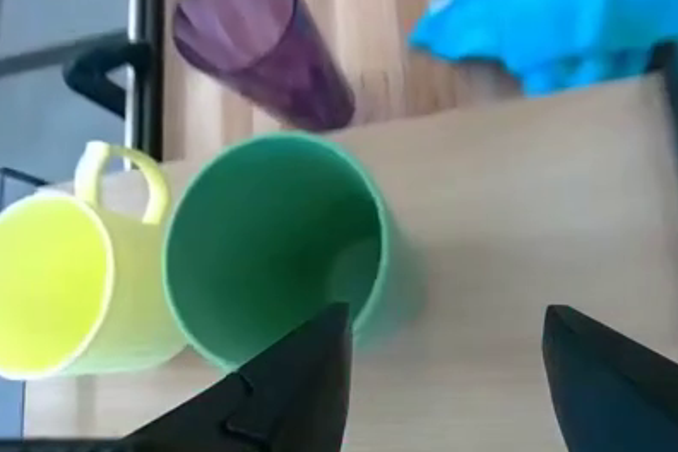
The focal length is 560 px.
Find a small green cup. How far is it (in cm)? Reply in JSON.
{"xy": [285, 245], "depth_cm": 25.6}
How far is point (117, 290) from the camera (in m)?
0.253
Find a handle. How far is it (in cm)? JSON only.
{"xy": [117, 53], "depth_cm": 53.1}
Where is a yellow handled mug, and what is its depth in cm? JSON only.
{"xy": [64, 307], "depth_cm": 29.8}
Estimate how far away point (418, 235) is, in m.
0.308
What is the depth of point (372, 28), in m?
0.510
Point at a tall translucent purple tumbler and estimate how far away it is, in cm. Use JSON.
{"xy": [245, 36], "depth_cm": 38.3}
